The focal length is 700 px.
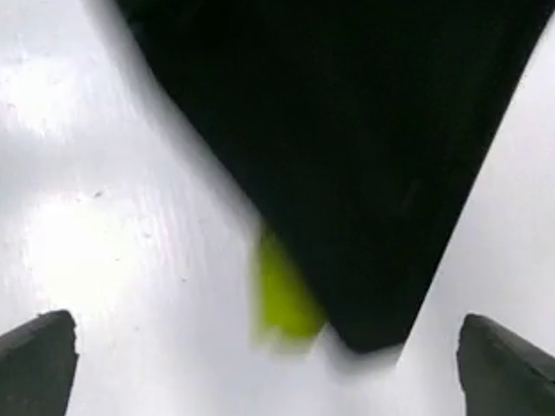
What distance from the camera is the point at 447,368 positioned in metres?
0.356

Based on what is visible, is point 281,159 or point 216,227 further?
point 216,227

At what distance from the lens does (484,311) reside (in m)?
0.361

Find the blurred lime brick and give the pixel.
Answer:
(284,291)

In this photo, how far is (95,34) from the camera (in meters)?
0.382

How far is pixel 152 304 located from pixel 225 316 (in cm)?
3.8

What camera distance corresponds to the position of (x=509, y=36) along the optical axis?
0.107 meters

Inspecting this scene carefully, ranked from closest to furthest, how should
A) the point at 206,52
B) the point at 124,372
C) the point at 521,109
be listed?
the point at 206,52 < the point at 124,372 < the point at 521,109

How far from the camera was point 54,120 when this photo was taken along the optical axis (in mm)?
375

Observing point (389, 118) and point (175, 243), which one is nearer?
point (389, 118)

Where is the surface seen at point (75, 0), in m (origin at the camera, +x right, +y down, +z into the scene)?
(-0.109, -0.111, 0.385)

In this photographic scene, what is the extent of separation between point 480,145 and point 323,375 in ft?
0.841

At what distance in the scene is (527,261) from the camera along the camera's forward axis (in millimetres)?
365

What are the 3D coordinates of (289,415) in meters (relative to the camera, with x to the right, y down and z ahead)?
(0.006, 0.105, 0.352)

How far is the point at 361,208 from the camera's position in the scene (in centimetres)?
12.5

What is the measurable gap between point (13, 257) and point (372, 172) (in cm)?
28.7

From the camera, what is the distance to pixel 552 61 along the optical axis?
0.383 m

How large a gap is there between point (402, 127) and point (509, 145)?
10.98 inches
